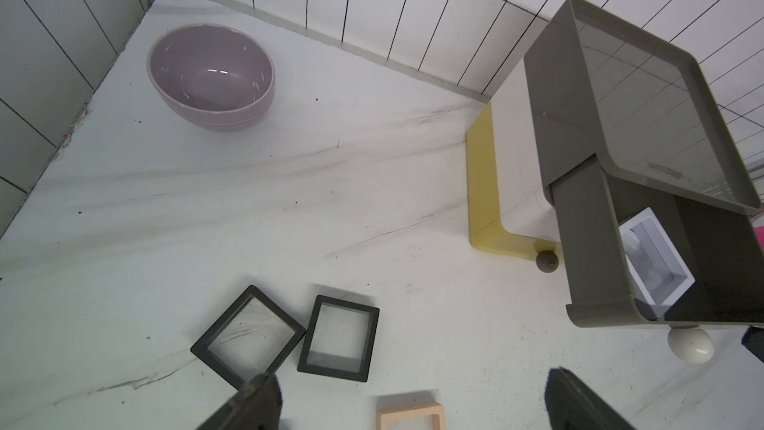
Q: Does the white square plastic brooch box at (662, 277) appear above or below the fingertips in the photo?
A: Above.
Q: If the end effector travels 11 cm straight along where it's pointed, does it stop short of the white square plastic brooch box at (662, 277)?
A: Yes.
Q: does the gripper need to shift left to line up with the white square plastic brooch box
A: No.
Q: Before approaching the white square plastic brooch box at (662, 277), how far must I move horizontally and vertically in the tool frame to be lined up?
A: Right: 25.4 cm / down: 9.3 cm.
